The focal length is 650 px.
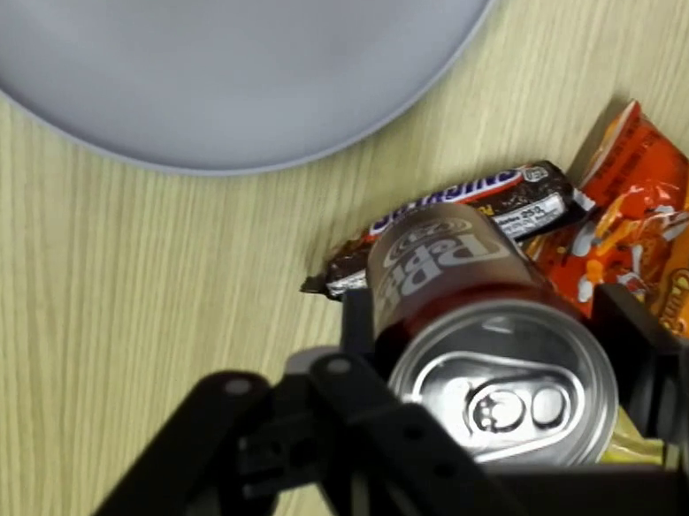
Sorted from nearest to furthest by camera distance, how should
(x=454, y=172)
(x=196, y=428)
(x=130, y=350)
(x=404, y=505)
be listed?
(x=404, y=505) < (x=196, y=428) < (x=454, y=172) < (x=130, y=350)

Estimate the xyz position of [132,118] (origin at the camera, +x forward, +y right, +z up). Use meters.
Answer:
(0.294, -0.095, 0.063)

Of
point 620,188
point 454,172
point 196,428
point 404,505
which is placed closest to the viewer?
point 404,505

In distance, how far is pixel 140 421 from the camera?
366mm

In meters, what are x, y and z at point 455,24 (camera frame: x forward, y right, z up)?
(0.273, 0.047, 0.100)

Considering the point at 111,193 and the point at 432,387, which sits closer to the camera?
the point at 432,387

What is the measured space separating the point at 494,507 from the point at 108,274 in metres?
0.291

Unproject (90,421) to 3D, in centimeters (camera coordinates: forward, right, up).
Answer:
(36.6, -14.1, -9.2)

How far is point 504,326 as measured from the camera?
14.0 cm

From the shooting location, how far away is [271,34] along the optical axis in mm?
284

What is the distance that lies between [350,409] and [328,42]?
217 millimetres

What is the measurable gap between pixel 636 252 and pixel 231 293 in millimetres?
196

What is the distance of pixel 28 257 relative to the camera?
0.329 metres

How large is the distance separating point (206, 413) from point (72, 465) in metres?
0.315

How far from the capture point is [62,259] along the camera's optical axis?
0.329 meters

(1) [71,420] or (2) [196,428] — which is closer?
(2) [196,428]

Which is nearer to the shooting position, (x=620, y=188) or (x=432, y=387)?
(x=432, y=387)

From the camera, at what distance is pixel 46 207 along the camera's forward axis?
1.047ft

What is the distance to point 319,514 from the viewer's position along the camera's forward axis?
1.281 feet

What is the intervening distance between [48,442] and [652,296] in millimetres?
327

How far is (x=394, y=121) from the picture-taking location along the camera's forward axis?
11.88 inches

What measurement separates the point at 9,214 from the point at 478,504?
30.6cm

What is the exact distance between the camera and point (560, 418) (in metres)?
0.142
